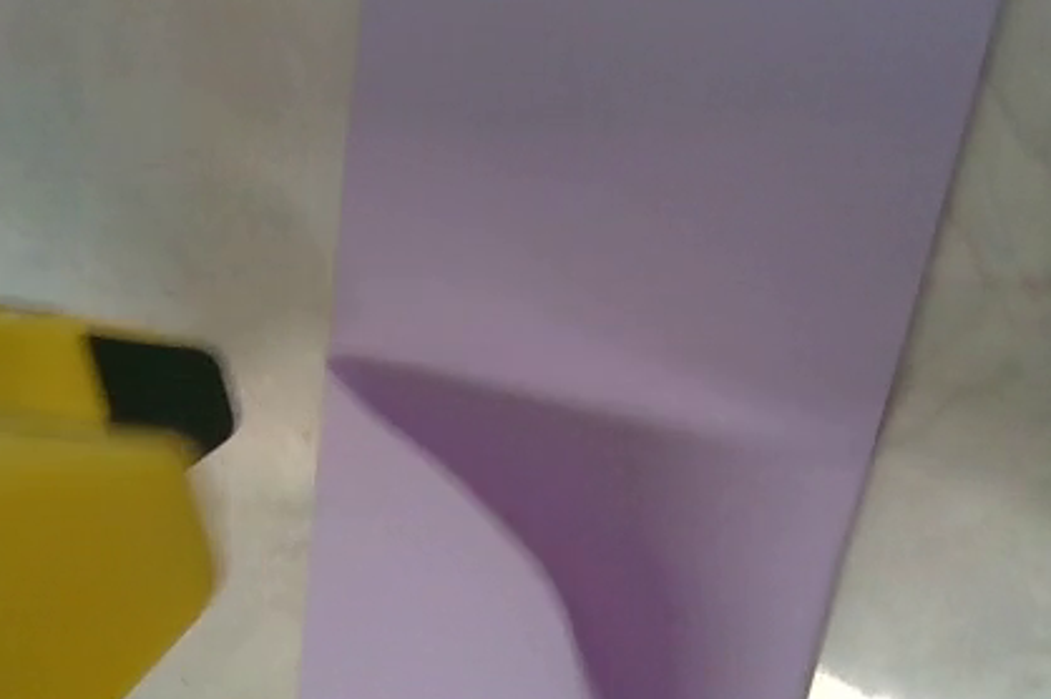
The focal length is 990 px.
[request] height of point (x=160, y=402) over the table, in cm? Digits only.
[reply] 3
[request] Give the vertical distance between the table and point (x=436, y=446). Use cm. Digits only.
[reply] 0
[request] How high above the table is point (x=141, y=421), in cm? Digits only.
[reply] 4
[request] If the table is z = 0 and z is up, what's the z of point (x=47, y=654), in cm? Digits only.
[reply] 9
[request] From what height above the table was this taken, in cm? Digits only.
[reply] 13
